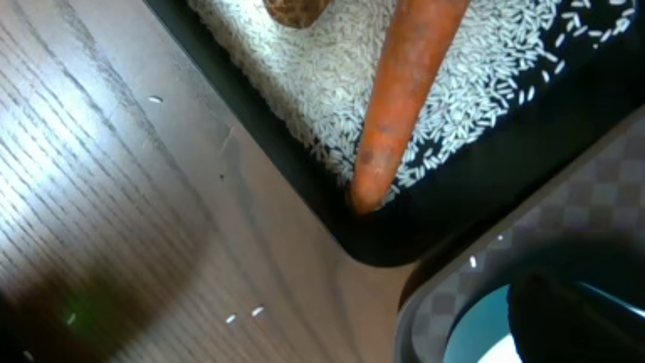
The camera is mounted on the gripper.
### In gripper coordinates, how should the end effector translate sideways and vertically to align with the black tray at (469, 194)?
99 mm right; 74 mm down

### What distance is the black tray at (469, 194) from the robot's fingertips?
183 mm

